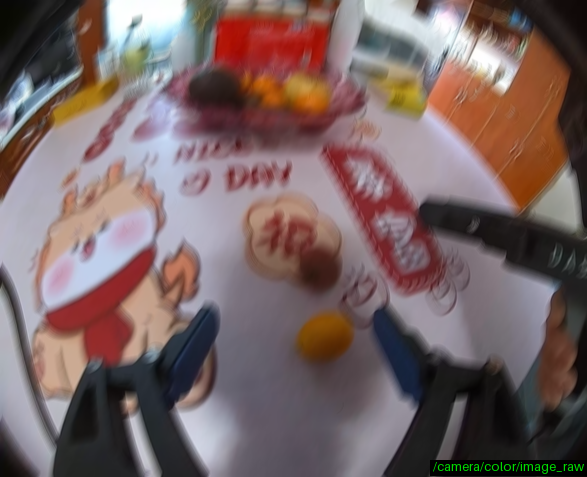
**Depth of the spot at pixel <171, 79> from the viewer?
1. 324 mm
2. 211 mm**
2

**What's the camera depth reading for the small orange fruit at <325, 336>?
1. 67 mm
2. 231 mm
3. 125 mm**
3

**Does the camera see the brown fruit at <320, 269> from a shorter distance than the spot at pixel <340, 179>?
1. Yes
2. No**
1

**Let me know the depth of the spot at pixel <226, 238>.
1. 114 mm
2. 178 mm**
2

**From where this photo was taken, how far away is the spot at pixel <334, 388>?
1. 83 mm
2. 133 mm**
2

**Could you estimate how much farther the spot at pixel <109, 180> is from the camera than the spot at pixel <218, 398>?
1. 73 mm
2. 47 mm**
1

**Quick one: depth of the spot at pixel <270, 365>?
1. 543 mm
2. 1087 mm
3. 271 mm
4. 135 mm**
4

